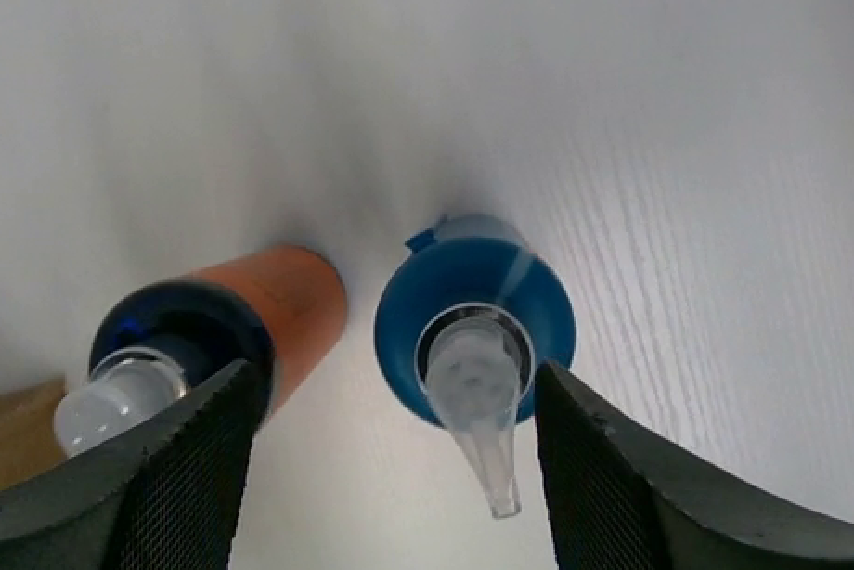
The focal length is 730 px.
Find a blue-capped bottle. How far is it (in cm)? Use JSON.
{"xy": [474, 312], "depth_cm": 16.4}
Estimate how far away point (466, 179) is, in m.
0.322
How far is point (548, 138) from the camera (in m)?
0.317
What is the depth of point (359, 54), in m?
0.319
